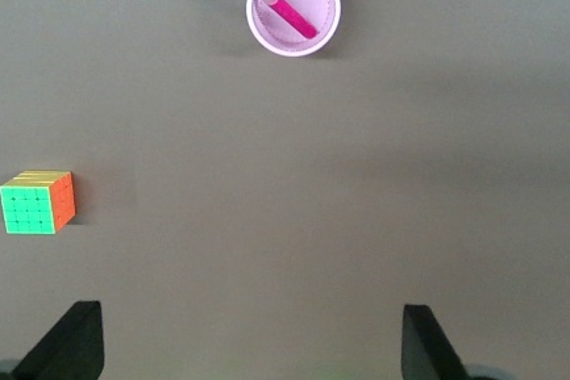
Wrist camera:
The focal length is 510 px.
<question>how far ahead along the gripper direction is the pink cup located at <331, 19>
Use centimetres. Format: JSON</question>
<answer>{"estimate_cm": 37.0}</answer>
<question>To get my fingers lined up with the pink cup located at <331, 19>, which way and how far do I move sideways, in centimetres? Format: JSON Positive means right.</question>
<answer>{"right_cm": 5.7}</answer>
